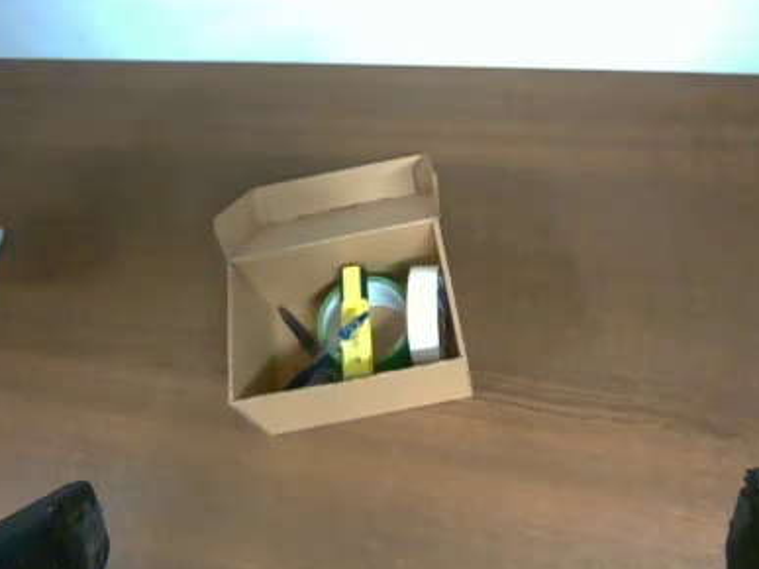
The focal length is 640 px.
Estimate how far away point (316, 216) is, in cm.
68.4
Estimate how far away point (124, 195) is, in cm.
75.7
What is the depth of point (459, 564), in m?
0.519
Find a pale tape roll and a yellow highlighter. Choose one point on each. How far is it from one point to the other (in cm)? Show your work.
Pale tape roll: at (426, 283), depth ≈ 54.7 cm
Yellow highlighter: at (355, 305), depth ≈ 56.6 cm
Offset across the image ≈ 6.5 cm
Depth offset = 56.6 - 54.7 = 1.9 cm
Straight-line distance = √(offset across the image² + depth offset²) = √(6.5² + 1.9²) = 6.8 cm
